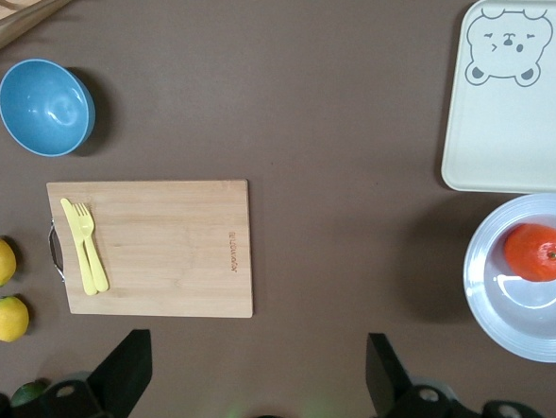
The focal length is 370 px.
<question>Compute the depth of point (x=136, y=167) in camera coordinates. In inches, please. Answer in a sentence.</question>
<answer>In this image, the depth of point (x=136, y=167) is roughly 23.3 inches.</answer>
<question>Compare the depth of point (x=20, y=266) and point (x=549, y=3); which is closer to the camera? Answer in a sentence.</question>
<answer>Of point (x=20, y=266) and point (x=549, y=3), nearest the camera position is point (x=549, y=3).</answer>
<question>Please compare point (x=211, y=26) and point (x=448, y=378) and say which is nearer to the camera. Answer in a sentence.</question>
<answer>Between point (x=211, y=26) and point (x=448, y=378), the one that comes first in depth is point (x=211, y=26).</answer>
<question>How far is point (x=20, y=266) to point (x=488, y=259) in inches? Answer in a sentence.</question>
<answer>Going straight from point (x=20, y=266) to point (x=488, y=259) covers 31.3 inches.</answer>
